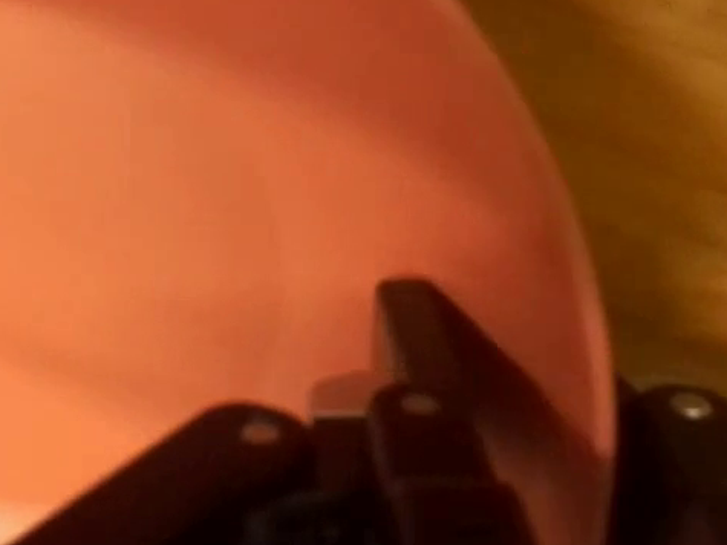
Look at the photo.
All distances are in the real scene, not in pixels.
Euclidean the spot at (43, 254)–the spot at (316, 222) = 5.4 cm
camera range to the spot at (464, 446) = 12.1 cm
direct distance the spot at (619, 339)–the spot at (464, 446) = 6.2 cm
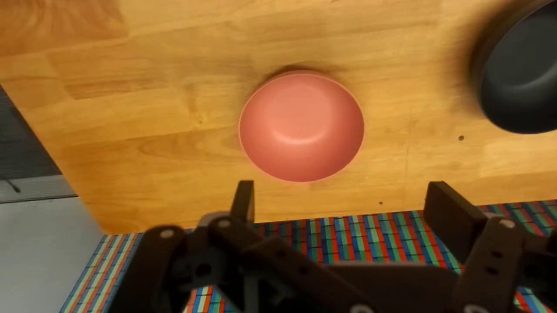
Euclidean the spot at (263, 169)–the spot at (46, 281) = 114.9 cm
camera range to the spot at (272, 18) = 40.9 cm
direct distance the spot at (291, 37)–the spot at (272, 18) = 3.4 cm
